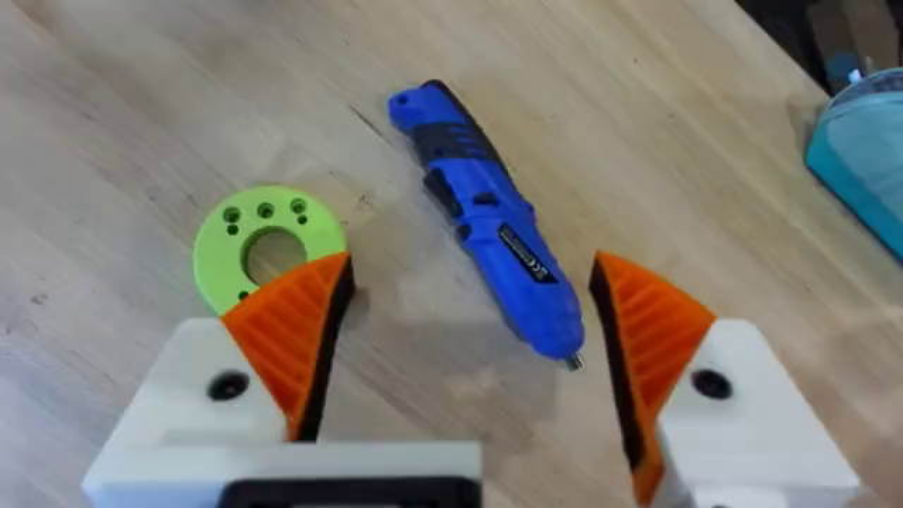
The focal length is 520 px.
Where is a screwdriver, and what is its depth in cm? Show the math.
Location: (490, 237)
Edge pixels: (460, 245), (529, 204)
Apparent size = √((529 - 460)² + (245 - 204)²) = 80 px
Physical size ≈ 5.1 cm
Depth = focal length × physical size / apparent size = 520 × 5.1 / 80 = 33.1 cm
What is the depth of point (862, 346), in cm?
44.3
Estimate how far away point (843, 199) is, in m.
0.459
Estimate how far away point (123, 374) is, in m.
0.302
